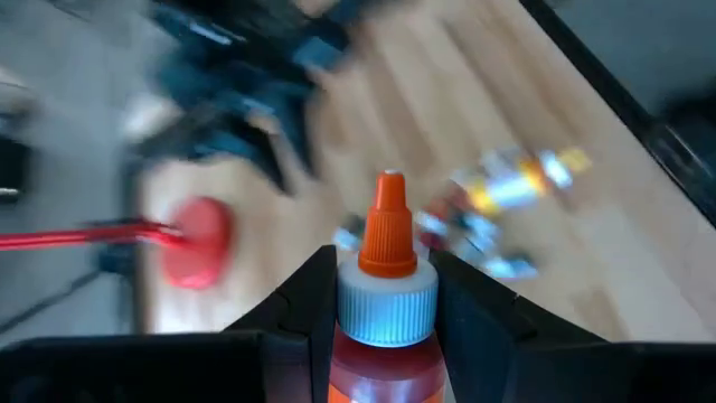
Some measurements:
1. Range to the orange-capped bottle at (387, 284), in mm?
88 mm
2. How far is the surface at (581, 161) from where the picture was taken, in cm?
38.6 cm
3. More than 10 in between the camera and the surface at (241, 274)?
Yes
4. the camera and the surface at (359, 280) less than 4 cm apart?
No
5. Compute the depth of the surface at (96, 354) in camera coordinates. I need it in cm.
3.4 cm
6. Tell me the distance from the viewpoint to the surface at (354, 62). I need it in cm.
60.4 cm
